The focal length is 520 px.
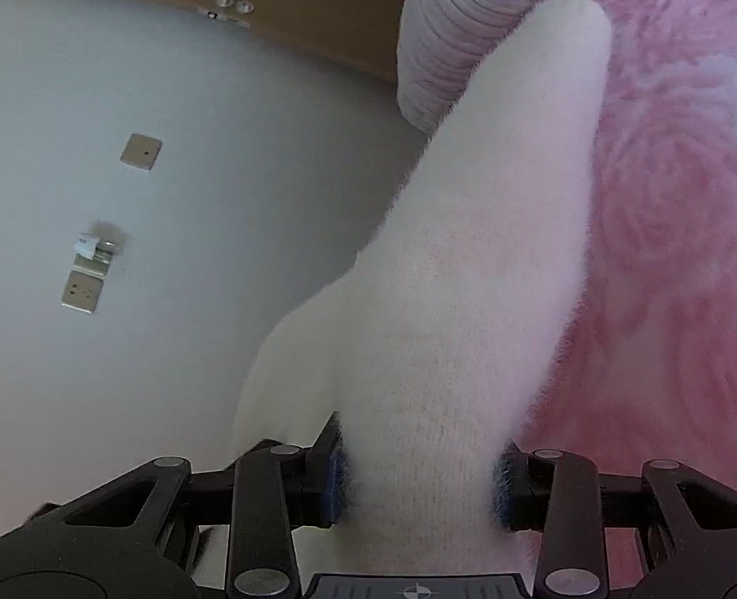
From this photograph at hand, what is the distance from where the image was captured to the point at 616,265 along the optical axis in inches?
11.02

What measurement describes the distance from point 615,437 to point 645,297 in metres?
0.077

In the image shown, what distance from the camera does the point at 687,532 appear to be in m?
0.061

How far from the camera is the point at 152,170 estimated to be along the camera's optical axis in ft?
3.965

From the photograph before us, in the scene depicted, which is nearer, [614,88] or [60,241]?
[614,88]

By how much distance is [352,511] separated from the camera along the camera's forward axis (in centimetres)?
10.9

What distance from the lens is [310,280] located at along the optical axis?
1318 millimetres

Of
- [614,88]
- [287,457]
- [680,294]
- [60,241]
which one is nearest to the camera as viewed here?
[287,457]

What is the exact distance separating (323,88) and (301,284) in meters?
0.613

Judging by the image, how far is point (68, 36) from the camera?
116.6cm

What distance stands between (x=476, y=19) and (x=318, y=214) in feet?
2.999

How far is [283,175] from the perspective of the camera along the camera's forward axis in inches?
53.52

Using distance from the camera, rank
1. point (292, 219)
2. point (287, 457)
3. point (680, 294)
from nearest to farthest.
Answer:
point (287, 457) → point (680, 294) → point (292, 219)

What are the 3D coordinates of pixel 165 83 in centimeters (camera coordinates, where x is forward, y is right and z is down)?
(126.1, -55.3, -57.5)

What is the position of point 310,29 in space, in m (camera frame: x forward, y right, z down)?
(1.355, -0.176, -0.763)

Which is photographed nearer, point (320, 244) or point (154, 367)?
point (154, 367)

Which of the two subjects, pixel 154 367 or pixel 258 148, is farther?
pixel 258 148

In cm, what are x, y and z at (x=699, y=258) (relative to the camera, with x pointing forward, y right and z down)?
(22.5, 16.4, -2.1)

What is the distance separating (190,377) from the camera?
3.746ft

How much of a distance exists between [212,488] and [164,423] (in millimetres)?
1125

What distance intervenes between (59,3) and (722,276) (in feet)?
5.476

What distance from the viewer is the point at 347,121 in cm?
148.3

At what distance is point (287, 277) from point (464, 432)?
47.62 inches
